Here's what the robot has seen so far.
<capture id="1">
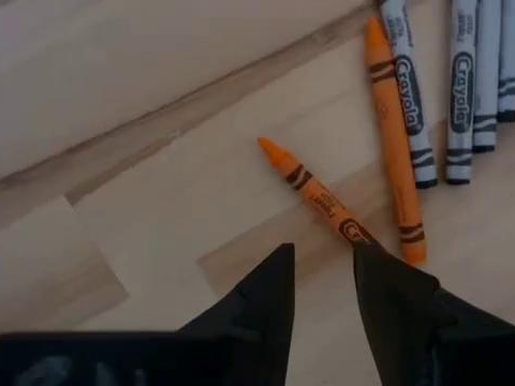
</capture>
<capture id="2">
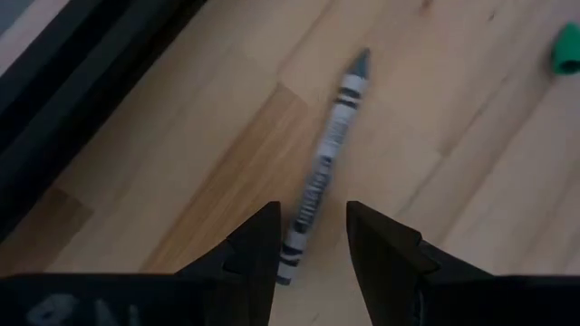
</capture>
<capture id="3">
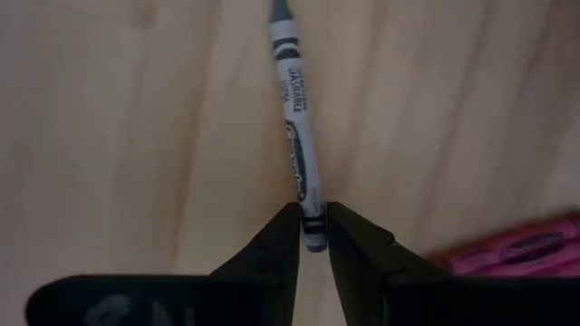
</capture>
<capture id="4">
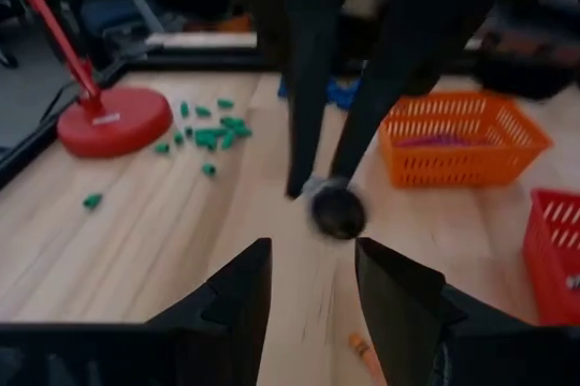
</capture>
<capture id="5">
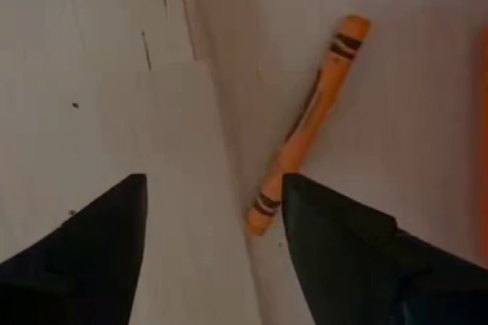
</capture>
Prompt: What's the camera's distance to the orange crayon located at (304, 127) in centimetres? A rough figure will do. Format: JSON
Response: {"value_cm": 14}

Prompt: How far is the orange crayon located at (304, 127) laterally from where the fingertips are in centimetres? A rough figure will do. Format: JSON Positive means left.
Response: {"left_cm": -3}

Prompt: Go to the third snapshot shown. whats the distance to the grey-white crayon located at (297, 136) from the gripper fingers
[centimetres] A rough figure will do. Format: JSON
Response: {"value_cm": 3}

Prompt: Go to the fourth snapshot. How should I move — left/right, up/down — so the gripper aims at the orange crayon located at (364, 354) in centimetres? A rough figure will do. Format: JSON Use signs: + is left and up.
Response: {"left_cm": -4, "up_cm": -13}

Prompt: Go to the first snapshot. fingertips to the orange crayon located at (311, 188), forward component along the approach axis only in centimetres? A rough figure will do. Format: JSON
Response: {"value_cm": 3}

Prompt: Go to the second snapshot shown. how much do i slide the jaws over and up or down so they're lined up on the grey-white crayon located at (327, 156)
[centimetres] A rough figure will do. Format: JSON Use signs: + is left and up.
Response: {"left_cm": 0, "up_cm": 2}

